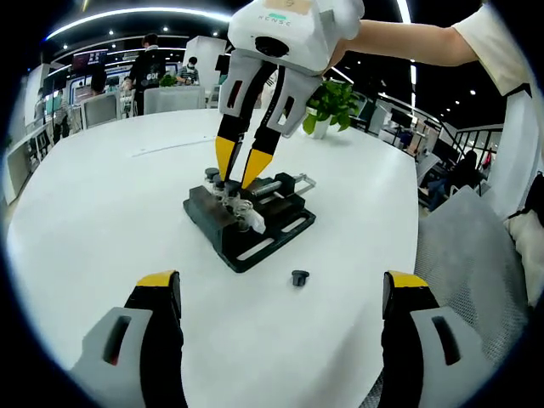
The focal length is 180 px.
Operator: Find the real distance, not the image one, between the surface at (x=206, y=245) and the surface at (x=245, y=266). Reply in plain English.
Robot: Straight-line distance, the surface at (x=206, y=245) to the surface at (x=245, y=266): 56 mm.
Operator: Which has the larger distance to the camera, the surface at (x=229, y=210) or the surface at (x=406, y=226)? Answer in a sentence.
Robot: Of the surface at (x=229, y=210) and the surface at (x=406, y=226), the one with the larger depth is the surface at (x=406, y=226).
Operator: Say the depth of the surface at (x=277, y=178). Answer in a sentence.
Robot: The surface at (x=277, y=178) lies at roughly 283 mm from the camera.
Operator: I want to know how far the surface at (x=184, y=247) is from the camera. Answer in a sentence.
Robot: The surface at (x=184, y=247) sits 182 mm from the camera.
